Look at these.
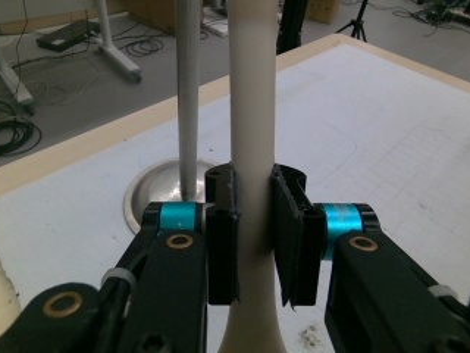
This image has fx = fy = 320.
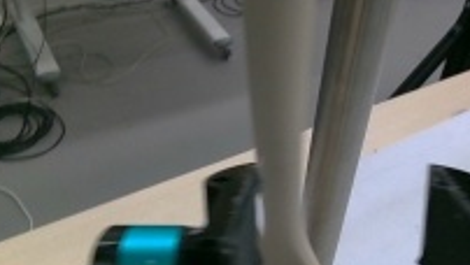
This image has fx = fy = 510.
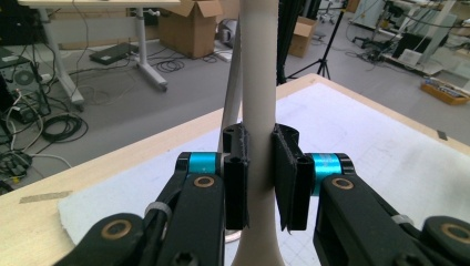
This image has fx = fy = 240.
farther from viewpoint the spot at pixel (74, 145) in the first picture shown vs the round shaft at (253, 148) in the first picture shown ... the spot at pixel (74, 145) in the first picture shown
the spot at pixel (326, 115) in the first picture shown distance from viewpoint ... 54 centimeters
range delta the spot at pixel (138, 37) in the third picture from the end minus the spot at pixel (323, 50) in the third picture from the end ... 144 centimeters
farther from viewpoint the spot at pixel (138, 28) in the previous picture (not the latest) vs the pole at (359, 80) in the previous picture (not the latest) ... the spot at pixel (138, 28) in the previous picture (not the latest)
